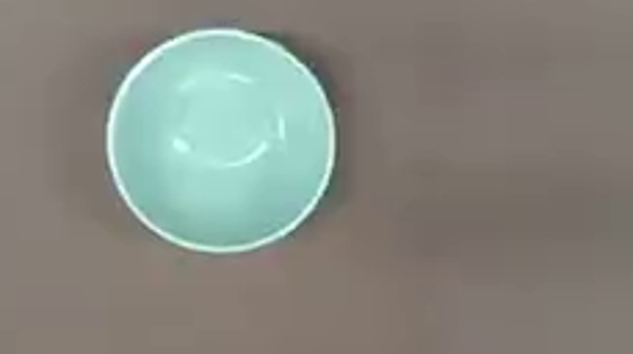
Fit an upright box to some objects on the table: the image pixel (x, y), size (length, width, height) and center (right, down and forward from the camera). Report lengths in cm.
- light green bowl: [222, 139], [11.9, 11.7, 4.2], [-5.2, -2.3, 59.9] cm

